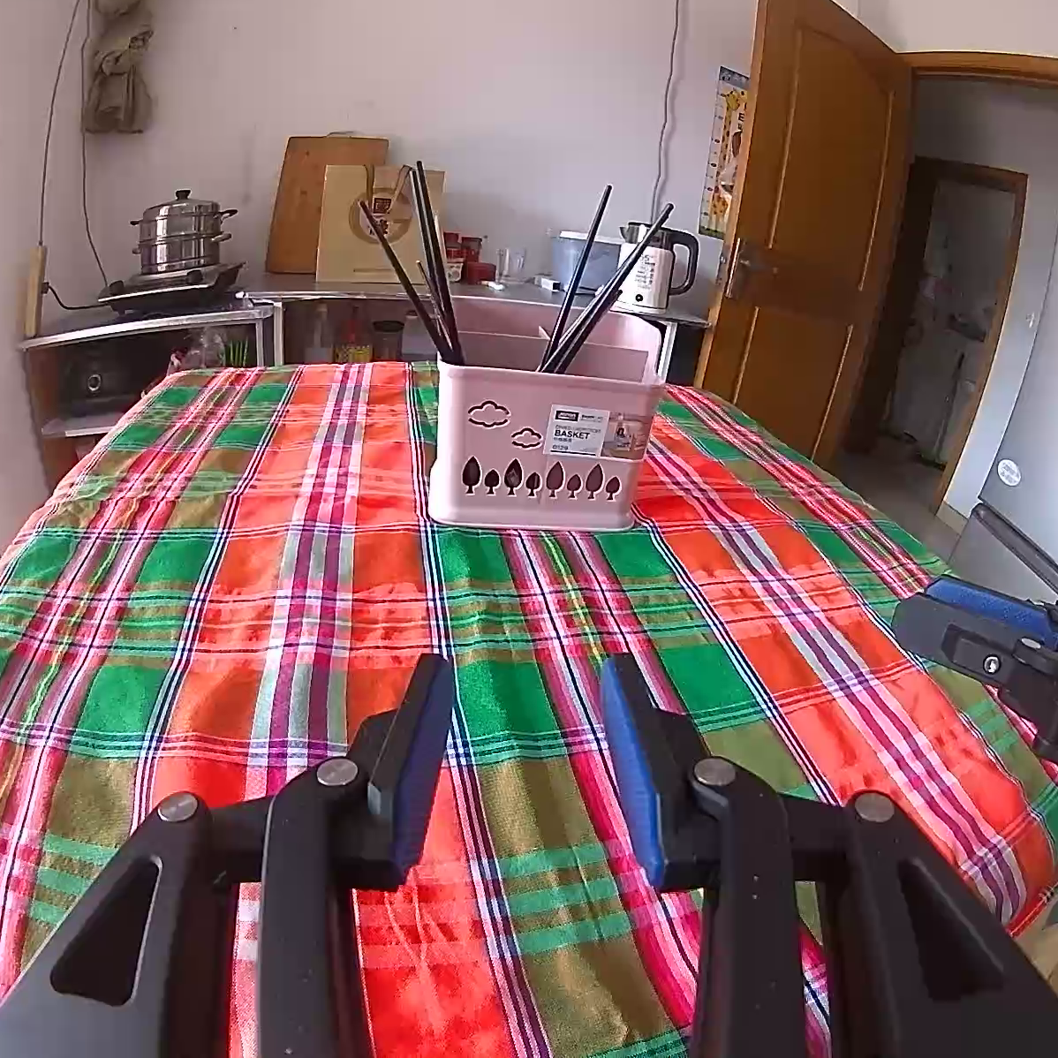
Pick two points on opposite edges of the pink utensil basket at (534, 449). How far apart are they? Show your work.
True size ≈ 13.8 cm
Opposite edges: (438, 409), (650, 426)
Size in the image = √((650 - 438)² + (426 - 409)²) = 213 px
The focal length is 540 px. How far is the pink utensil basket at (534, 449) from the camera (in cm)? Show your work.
Depth = focal length × true size / size in the image = 540 × 13.8 / 213 = 35.0 cm
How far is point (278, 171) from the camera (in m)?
1.233
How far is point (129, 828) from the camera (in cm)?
14.3
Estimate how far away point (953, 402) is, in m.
3.125
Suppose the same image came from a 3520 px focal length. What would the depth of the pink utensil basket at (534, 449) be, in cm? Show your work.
Depth = focal length × true size / size in the image = 3520 × 13.8 / 213 = 228.1 cm
